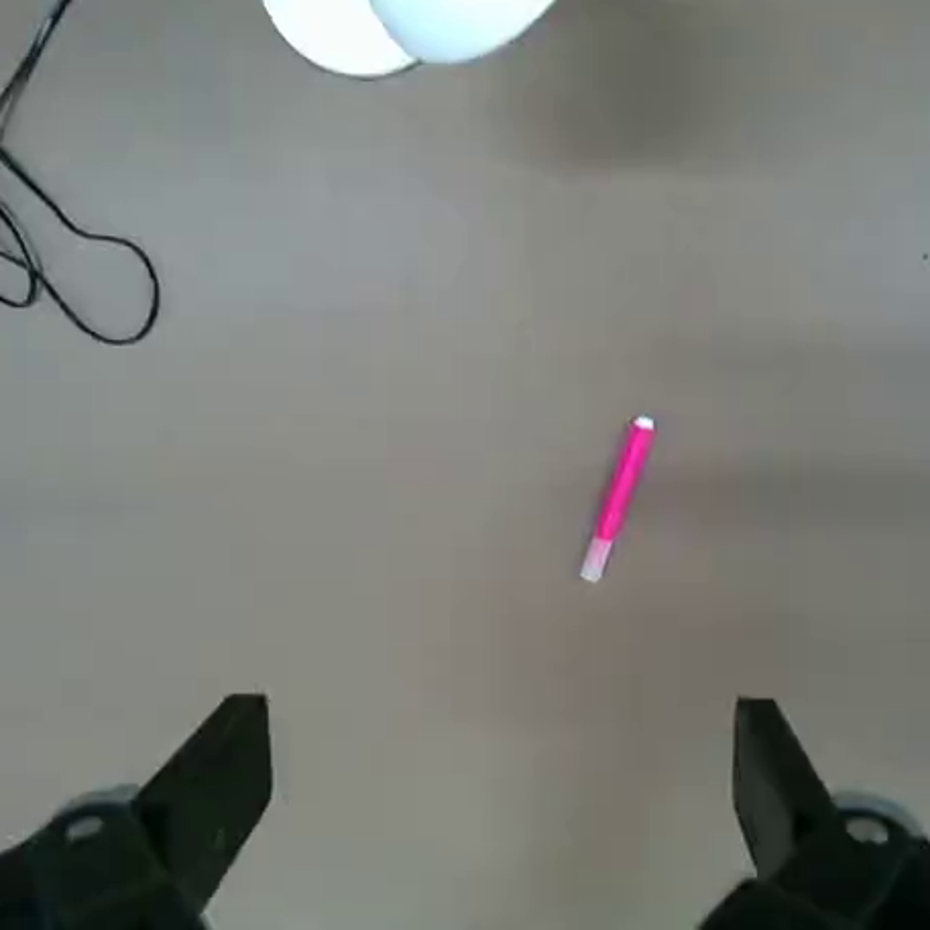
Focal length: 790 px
Need depth of the pink marker from the camera. Measure in cm. Round it. Just the number. -> 59
is the pink marker on the gripper's right side
Write 1 for yes and 0 for no. -> 1
